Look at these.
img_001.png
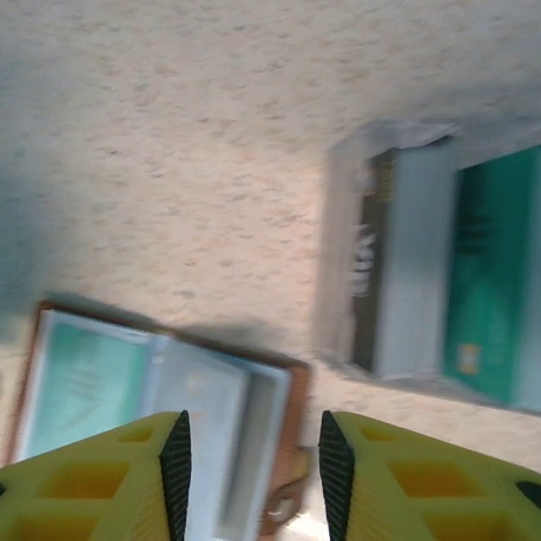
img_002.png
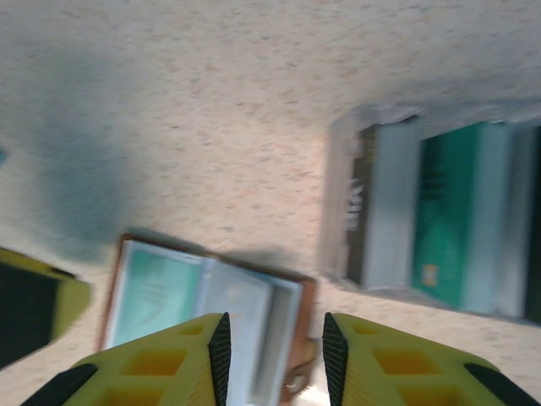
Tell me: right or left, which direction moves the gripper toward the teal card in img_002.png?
left
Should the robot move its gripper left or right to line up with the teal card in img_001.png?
left
